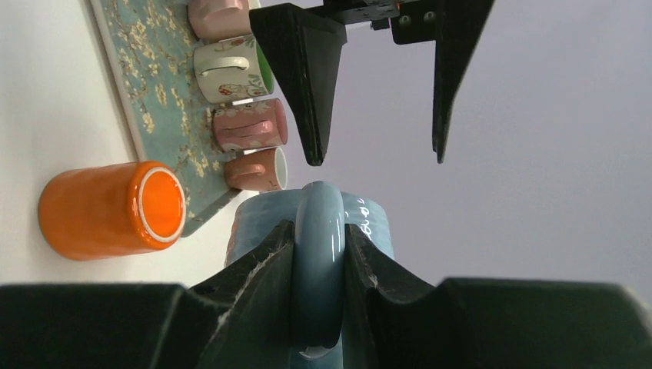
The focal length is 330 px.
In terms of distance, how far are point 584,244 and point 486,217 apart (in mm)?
186

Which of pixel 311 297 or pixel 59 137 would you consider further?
pixel 59 137

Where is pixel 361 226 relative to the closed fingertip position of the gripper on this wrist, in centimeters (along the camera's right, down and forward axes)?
(2.1, 0.2, 0.7)

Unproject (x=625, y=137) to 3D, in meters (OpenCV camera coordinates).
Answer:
(0.597, -0.090, 0.648)

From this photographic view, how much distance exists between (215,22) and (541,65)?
0.657m

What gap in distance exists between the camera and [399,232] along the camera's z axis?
74.6 centimetres

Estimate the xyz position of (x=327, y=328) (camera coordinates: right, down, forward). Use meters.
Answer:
(0.001, 0.048, 0.110)

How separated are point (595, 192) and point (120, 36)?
846mm

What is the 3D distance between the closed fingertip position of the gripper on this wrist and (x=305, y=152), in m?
0.040

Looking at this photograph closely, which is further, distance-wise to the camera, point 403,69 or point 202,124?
point 403,69

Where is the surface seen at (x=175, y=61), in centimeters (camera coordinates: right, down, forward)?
(-22.1, -18.1, 49.4)

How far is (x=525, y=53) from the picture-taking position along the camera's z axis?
708mm

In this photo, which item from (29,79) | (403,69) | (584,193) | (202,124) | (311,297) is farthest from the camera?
(403,69)

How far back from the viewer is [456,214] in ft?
2.371

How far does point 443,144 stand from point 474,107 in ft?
2.082

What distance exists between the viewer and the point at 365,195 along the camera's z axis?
77.5 cm

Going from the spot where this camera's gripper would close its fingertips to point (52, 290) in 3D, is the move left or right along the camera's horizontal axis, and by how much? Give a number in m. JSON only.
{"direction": "left", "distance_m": 0.024}

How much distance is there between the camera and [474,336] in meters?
0.030

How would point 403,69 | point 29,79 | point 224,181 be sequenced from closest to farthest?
1. point 29,79
2. point 224,181
3. point 403,69

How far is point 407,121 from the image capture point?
78.4 cm

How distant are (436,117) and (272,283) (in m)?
0.107

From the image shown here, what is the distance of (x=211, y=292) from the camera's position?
1.54 inches

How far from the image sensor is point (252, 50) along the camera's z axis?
53.1cm

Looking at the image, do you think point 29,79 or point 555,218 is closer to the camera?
point 29,79

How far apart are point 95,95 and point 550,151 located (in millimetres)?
780

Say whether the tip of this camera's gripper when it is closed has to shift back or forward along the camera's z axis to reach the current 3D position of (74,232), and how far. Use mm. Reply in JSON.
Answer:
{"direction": "forward", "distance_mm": 122}

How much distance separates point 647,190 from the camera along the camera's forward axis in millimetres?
628
